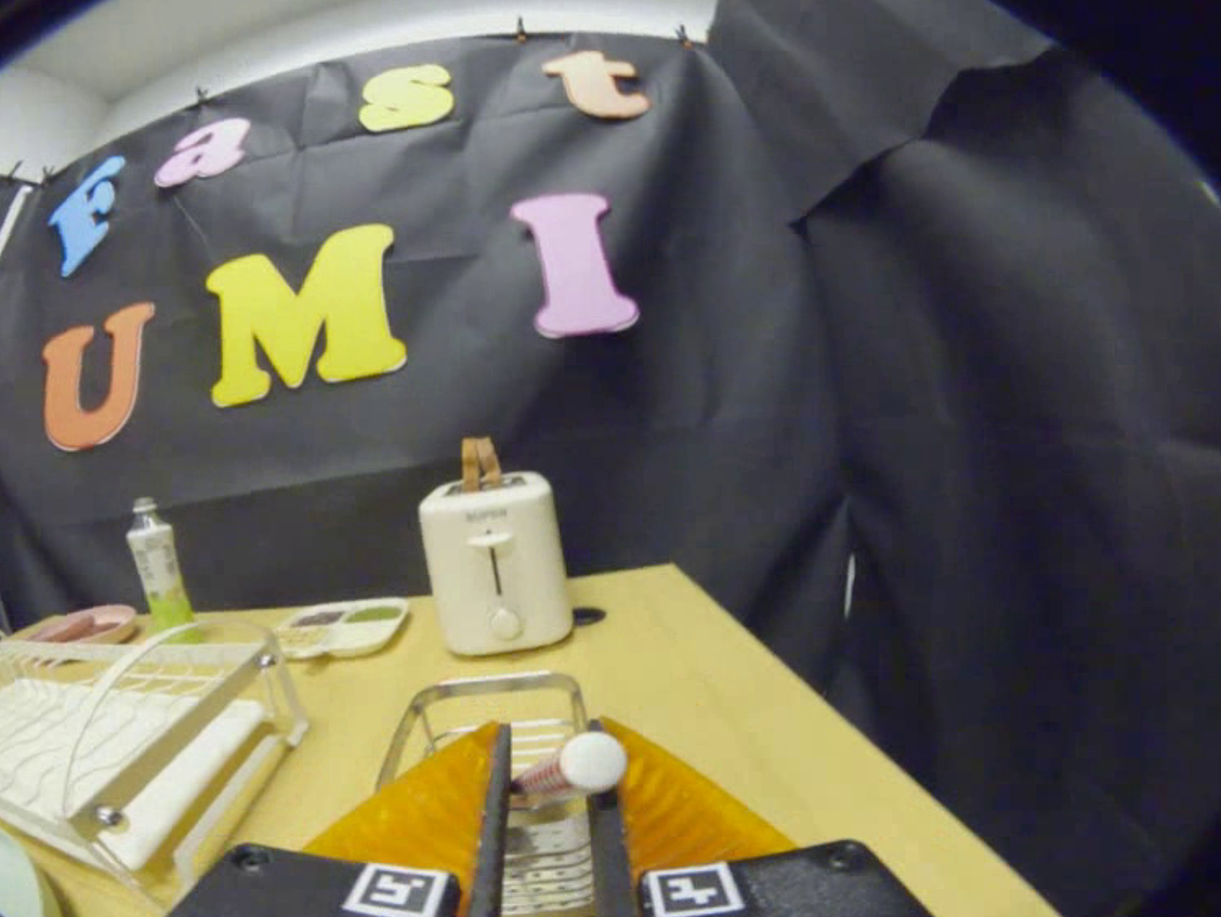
Tap the small green bottle at (149, 536) on its left side, camera view. Does the small green bottle at (149, 536) end up closer or farther, relative to the toaster? Answer: closer
Sweeping the gripper from the image's right edge toward its left edge, which object does it meet first, the toaster or the small green bottle at (149, 536)? Answer: the toaster
